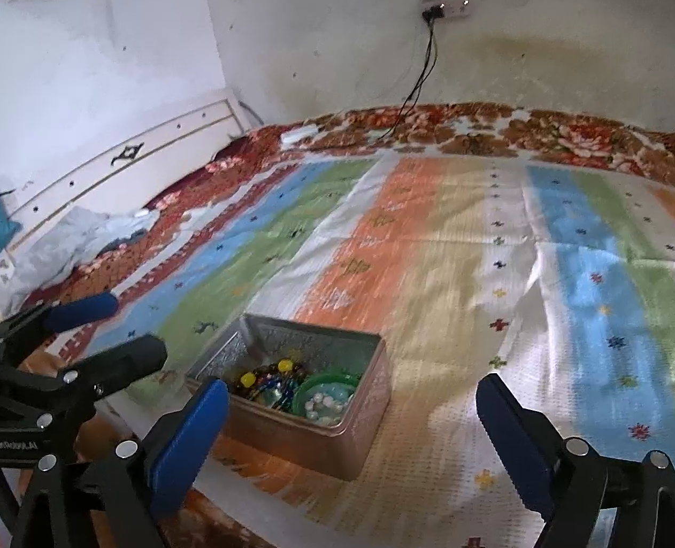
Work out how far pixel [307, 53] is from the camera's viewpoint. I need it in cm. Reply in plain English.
Measured from the camera, pixel [307, 53] is 109 centimetres away.
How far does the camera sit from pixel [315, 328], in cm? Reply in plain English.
The range from the camera to pixel [315, 328] is 26 centimetres.
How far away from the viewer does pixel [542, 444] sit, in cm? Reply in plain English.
The camera is separated from pixel [542, 444] by 6 centimetres.
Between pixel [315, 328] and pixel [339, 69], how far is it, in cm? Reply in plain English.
The distance separating pixel [339, 69] and pixel [315, 328] is roughly 117 centimetres.
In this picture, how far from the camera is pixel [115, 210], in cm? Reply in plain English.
The camera is separated from pixel [115, 210] by 87 centimetres.
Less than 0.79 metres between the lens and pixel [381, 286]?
yes
